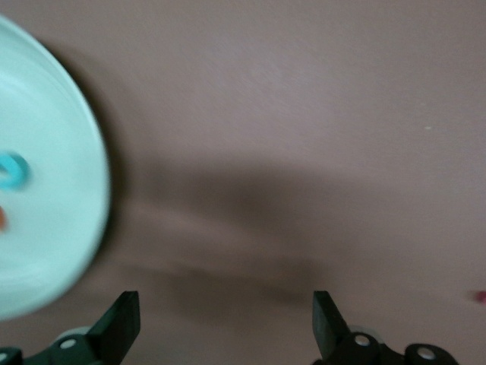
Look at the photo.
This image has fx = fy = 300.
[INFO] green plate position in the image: (53, 114)
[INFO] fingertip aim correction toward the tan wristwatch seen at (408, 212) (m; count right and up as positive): Tan wristwatch not visible
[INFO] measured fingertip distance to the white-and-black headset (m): No white-and-black headset in this image
